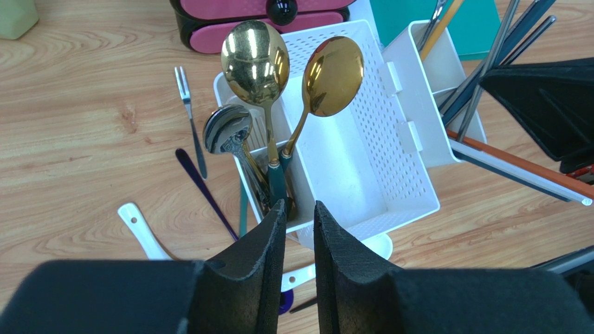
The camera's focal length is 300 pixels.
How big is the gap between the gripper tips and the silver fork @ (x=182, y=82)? Around 0.269 m
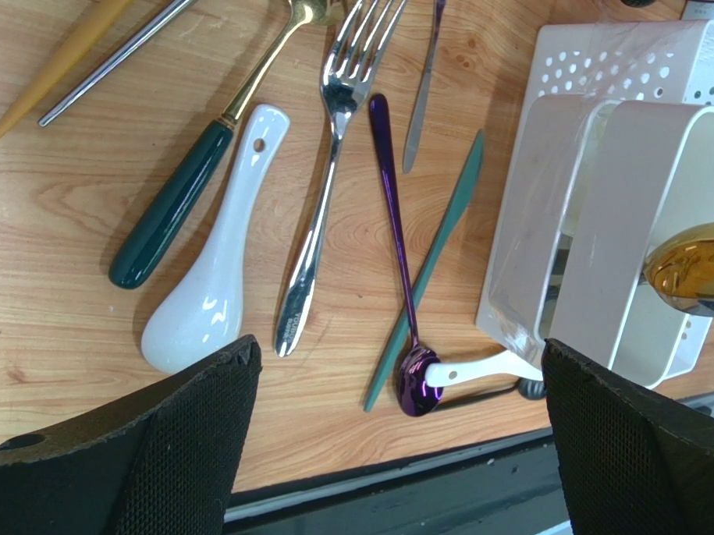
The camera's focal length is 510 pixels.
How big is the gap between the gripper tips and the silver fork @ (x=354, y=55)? Around 0.162 m
